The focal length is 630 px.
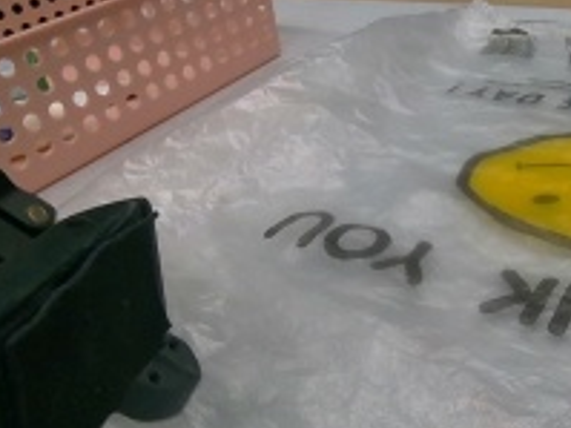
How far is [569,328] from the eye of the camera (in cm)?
19.0

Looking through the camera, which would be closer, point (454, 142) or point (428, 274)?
point (428, 274)

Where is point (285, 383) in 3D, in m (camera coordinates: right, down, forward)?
(0.001, 0.054, 0.205)

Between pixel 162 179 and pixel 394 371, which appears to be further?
pixel 162 179

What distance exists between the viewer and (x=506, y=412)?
6.78 inches

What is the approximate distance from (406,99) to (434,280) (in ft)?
0.554

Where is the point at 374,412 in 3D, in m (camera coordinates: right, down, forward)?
(0.027, 0.059, 0.186)

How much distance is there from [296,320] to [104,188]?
147mm

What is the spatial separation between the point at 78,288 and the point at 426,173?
0.767ft

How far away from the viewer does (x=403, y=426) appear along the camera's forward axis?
0.179 meters

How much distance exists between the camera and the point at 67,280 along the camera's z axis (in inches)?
3.03

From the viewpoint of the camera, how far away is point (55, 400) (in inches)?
2.89

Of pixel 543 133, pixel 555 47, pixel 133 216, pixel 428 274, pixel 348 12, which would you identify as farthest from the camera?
pixel 348 12

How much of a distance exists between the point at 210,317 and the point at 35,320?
6.81 inches

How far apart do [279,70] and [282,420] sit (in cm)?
30.8

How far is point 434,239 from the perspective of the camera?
247 mm

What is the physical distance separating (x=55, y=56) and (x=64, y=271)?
0.310 m

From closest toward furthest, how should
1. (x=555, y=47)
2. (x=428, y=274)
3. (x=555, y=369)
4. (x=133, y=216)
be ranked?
(x=133, y=216) < (x=555, y=369) < (x=428, y=274) < (x=555, y=47)

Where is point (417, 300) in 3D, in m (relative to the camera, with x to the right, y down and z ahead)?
(0.048, 0.031, 0.220)

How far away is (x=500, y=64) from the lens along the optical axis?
0.378 m

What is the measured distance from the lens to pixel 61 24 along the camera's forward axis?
356 mm

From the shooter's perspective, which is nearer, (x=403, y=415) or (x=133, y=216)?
(x=133, y=216)

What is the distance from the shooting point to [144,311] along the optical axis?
92 millimetres
